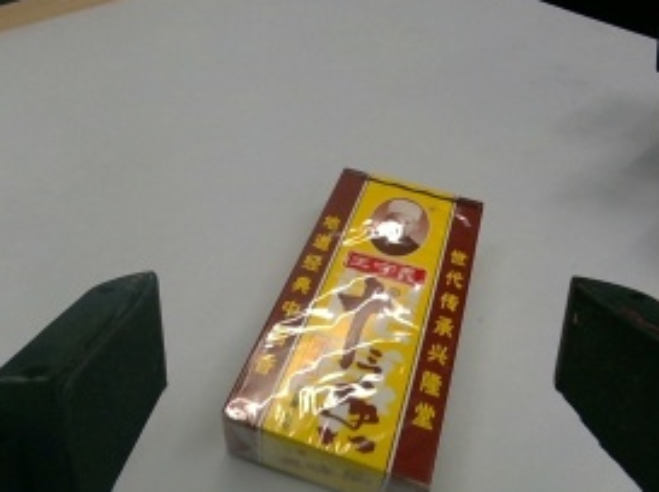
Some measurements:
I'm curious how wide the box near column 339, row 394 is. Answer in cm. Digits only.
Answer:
5.7
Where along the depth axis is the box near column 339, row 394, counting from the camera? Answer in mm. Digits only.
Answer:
147
